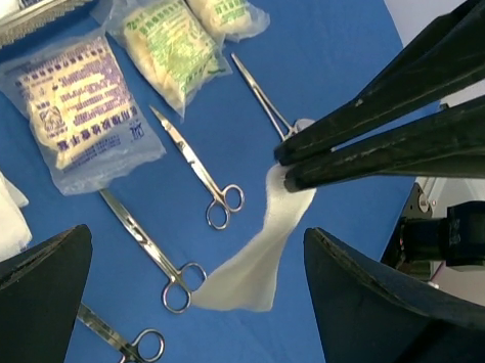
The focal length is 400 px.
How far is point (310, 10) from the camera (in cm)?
51.5
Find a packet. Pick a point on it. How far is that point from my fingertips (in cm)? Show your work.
Where the fingertips would meet: pixel (198, 234), depth ≈ 14.9 cm
Packet: pixel (94, 135), depth ≈ 30.1 cm
Forward = object depth - fingertip depth = 30.1 - 14.9 = 15.2 cm
Right of the fingertips ≈ -8.3 cm
Down from the fingertips ≈ -5.7 cm
Total distance = sqrt(forward^2 + right^2 + down^2) = sqrt(15.2^2 + (-8.3)^2 + (-5.7)^2) = 18.2 cm
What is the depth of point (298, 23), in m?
0.499
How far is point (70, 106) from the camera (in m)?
0.288
